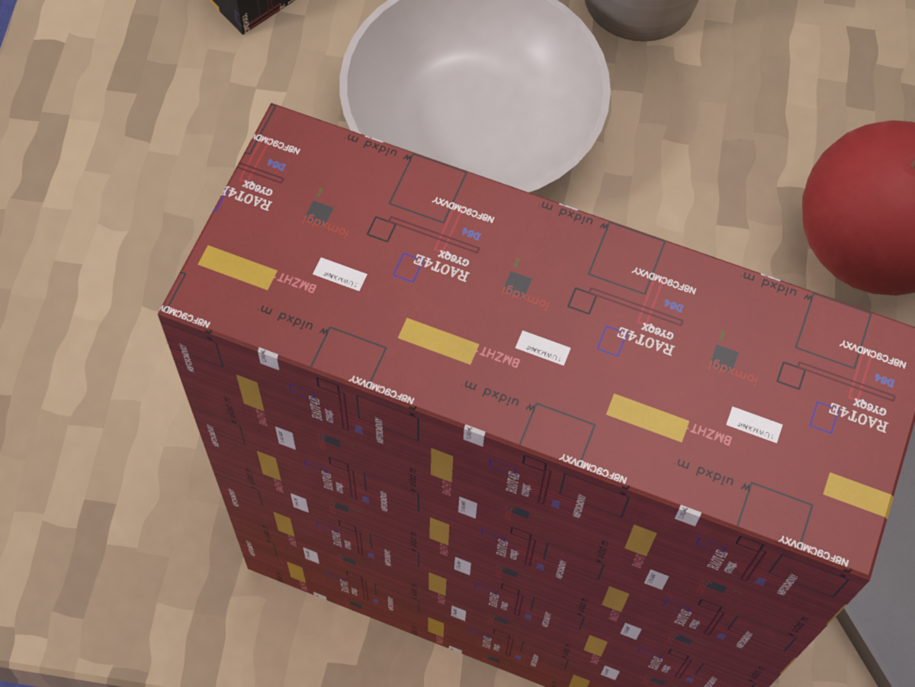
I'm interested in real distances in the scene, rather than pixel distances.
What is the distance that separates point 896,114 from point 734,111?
68 mm

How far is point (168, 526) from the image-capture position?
549mm

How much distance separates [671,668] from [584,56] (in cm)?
27.2

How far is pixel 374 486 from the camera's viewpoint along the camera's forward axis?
406 mm

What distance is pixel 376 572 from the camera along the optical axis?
48.0 centimetres

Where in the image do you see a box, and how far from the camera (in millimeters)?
[531,419], 345 millimeters

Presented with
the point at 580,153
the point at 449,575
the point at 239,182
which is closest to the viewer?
the point at 239,182

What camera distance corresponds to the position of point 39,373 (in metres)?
0.57

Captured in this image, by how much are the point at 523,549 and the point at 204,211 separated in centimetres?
25.8

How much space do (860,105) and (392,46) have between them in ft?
0.65

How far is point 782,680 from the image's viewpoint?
53.0 centimetres

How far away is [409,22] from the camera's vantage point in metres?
0.63

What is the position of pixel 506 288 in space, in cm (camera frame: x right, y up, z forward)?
(1.2, 1.3, 36.0)

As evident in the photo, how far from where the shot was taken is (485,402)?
347 millimetres

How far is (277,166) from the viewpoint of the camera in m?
0.37

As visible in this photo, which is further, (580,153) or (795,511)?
(580,153)

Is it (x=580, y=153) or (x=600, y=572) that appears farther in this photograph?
(x=580, y=153)

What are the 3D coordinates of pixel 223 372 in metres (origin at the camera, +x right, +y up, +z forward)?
(-0.058, -0.007, 0.373)
